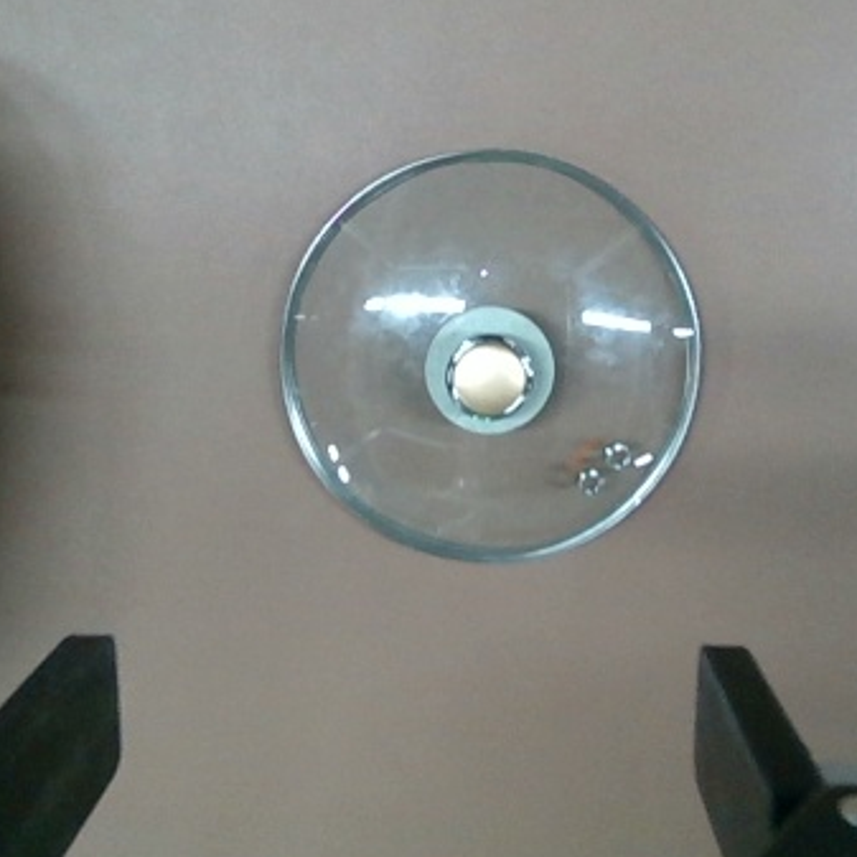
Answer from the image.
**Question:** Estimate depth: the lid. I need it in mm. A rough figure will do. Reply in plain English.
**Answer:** The camera is 574 millimeters from the lid.

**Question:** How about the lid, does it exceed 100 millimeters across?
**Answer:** Yes.

